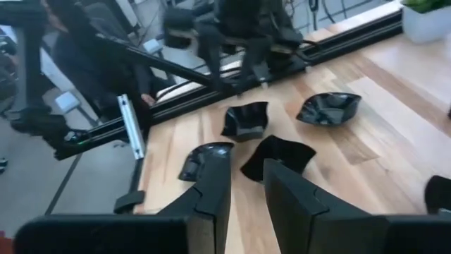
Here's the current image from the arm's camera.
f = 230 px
**Question:** Tell me the gap between the fingertips and the glossy black plate at (212, 150). Use centimeters. Round it.
**Answer:** The gap is 31 cm.

**Question:** how far is the glossy black dish at (329, 108) away from the gripper tips
Use centimeters. Round it.
**Answer:** About 32 cm straight-line.

